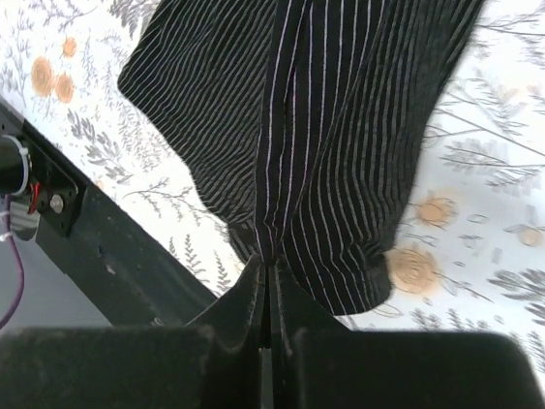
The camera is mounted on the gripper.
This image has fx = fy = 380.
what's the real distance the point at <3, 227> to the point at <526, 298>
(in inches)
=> I'd say 21.9 in.
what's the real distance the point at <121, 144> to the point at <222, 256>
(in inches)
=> I'd say 5.6 in.
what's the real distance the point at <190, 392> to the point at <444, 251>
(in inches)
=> I'd say 8.4 in.
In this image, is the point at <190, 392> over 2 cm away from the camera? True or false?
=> True
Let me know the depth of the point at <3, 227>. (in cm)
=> Close to 48.0 cm.
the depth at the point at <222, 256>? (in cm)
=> I'd estimate 30.0 cm.
